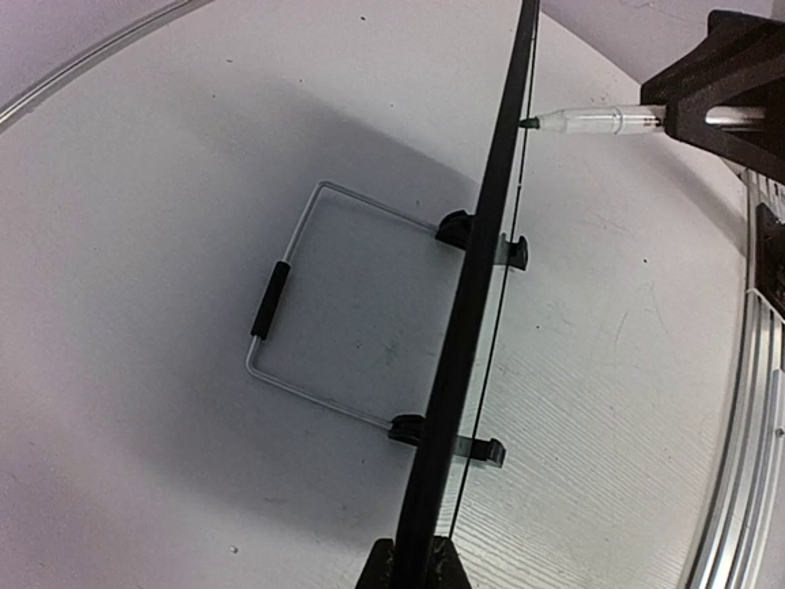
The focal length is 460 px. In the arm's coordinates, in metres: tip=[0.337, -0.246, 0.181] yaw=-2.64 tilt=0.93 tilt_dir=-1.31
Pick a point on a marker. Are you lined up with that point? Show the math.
Marker: at (633, 119)
Where the gripper would land if lowered vertically: (324, 533)
Gap right in the picture ≈ 0.062 m
Gap up in the picture ≈ 0.122 m
Picture right, in the arm's axes = (cos(yaw), sin(yaw)) = (cos(-2.64), sin(-2.64)) = (-0.877, -0.481)
Picture up, in the arm's axes = (-sin(yaw), cos(yaw)) = (0.481, -0.877)
Move = gap right · picture right + gap up · picture up = 0.062 · (-0.877, -0.481) + 0.122 · (0.481, -0.877) = (0.004, -0.137) m
Goal = tip + move = (0.337, -0.246) + (0.004, -0.137) = (0.341, -0.383) m
Distance to move = √(0.004² + (-0.137)²) = 0.137 m
Lined up (within 0.02 m)? 0.137 ≥ 0.02, so no
